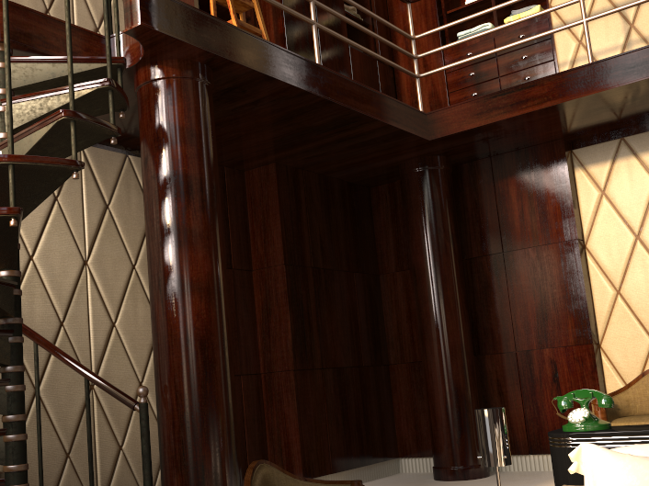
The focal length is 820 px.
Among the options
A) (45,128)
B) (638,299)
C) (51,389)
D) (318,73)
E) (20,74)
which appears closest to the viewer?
(45,128)

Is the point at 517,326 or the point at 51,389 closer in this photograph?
the point at 51,389

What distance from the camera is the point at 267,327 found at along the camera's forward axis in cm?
472

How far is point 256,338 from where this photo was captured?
15.5ft

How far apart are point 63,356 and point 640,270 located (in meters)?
3.20

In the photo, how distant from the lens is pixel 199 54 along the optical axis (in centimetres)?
320

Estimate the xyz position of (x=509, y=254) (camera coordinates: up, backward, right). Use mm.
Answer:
(-74, -5031, 1127)

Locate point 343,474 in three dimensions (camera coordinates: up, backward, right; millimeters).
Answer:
(-1377, -4822, 111)

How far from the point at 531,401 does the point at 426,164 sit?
154 centimetres

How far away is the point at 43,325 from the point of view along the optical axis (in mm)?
3552

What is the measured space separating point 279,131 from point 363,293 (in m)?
1.50

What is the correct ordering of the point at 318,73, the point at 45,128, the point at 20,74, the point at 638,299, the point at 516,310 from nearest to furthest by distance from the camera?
the point at 45,128 → the point at 20,74 → the point at 318,73 → the point at 638,299 → the point at 516,310

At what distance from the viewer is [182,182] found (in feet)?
10.3

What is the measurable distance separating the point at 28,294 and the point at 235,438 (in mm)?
1181

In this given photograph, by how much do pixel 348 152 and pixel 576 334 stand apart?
1.68m

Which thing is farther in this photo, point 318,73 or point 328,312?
point 328,312

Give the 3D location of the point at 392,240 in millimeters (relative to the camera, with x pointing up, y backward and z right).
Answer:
(18, -5516, 459)

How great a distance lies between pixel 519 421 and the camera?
4897mm

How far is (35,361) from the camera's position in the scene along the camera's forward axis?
319 centimetres

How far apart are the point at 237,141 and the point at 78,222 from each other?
0.98 meters

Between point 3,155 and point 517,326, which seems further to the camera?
point 517,326

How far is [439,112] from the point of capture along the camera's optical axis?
15.3ft

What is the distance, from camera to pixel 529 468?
4.86m
